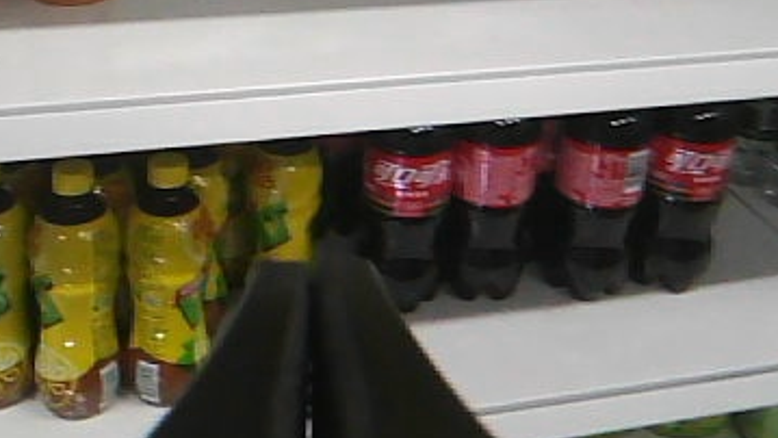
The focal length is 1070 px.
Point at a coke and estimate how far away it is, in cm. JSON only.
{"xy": [694, 146], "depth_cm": 95.1}
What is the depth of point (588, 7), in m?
0.867
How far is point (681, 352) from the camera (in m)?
0.937
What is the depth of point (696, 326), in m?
0.970
